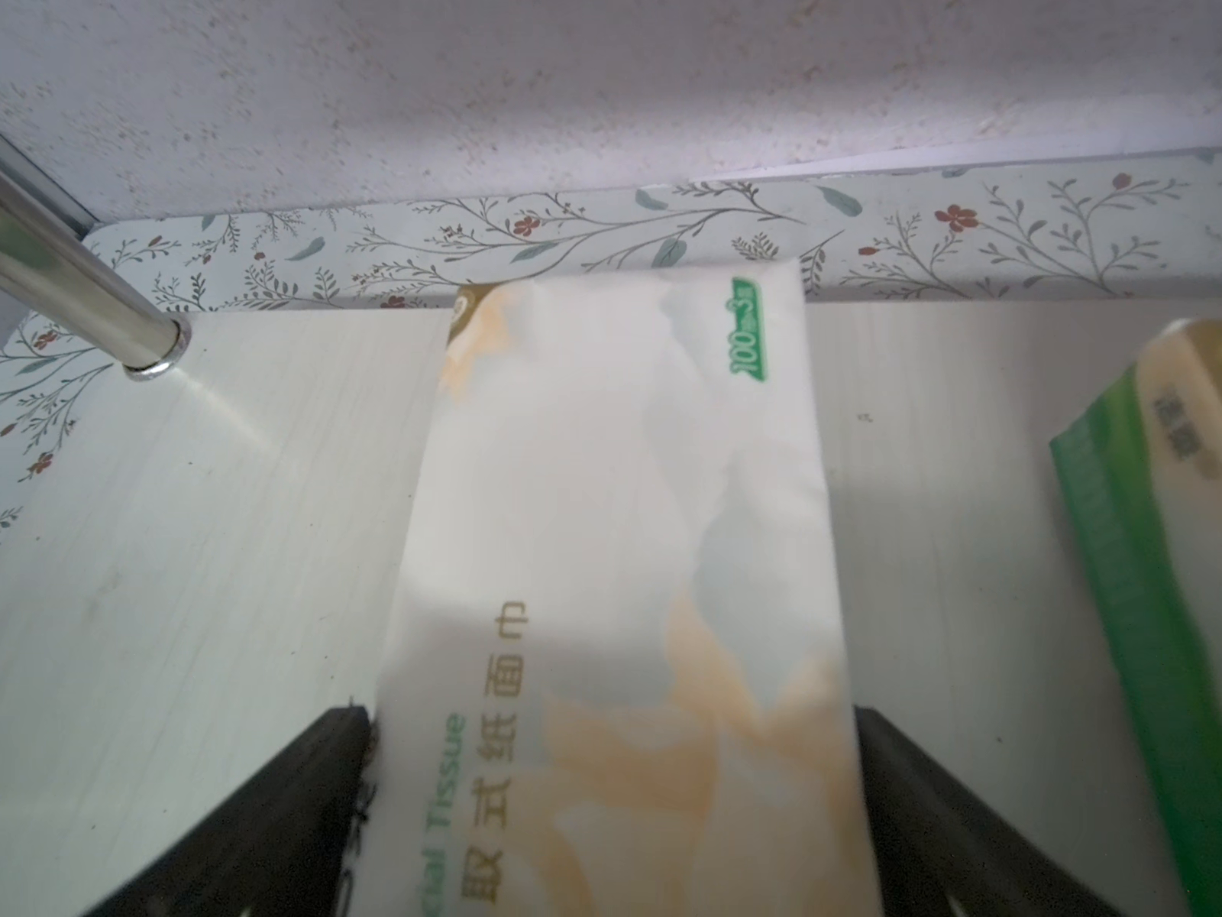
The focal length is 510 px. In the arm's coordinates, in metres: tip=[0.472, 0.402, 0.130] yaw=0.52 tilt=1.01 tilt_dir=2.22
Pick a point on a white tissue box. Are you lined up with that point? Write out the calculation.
White tissue box: at (611, 516)
Going straight down, the gripper lands at: (636, 752)
Offset right in the image ≈ 0.004 m
Offset up in the image ≈ 0.037 m
Image right, in the arm's axes = (cos(yaw), sin(yaw)) = (cos(0.52), sin(0.52)) = (0.868, 0.497)
Image up, in the arm's axes = (-sin(yaw), cos(yaw)) = (-0.497, 0.868)
Move = offset right × image right + offset up × image up = 0.004 × (0.868, 0.497) + 0.037 × (-0.497, 0.868) = (-0.015, 0.034) m
New position = tip + move = (0.472, 0.402) + (-0.015, 0.034) = (0.457, 0.436) m
Length of the move = √((-0.015)² + 0.034²) = 0.037 m
Lined up (within 0.02 m)? 0.037 ≥ 0.02, so no
